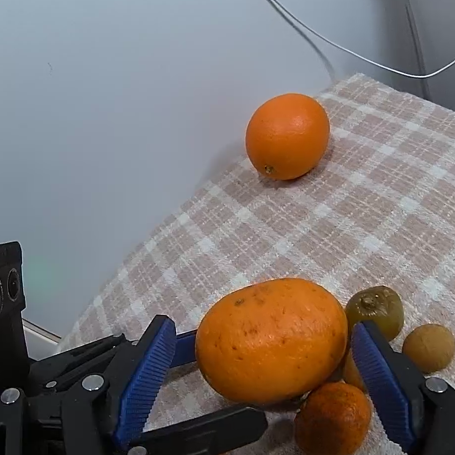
Prompt: Moving the greenish-brown kiwi-like fruit at (374, 312) and the smooth round orange at (287, 136) only sideways so that one eclipses the other as seen from the camera, which gets eclipsed, the smooth round orange at (287, 136) or the greenish-brown kiwi-like fruit at (374, 312)?
Response: the smooth round orange

Prompt: If the robot finishes with the round tan fruit at (428, 345) and moves on to the smooth round orange at (287, 136), is its sideways motion in the image to the left or right?
Response: left

Prompt: Which has fewer pixel columns between it and the image's right edge: the greenish-brown kiwi-like fruit at (374, 312) or the smooth round orange at (287, 136)?
Response: the greenish-brown kiwi-like fruit

Prompt: If you spun the picture half a turn, which of the small orange mandarin at (331, 420) or the round tan fruit at (428, 345) would sit lower in the frame?
Response: the round tan fruit

Prompt: If I poke the greenish-brown kiwi-like fruit at (374, 312) on its left side, will it slide toward the centre of the photo?
Response: no

Prompt: If the round tan fruit at (428, 345) is towed to the left on screen, is it being pulled toward the small orange mandarin at (331, 420)?
Response: yes

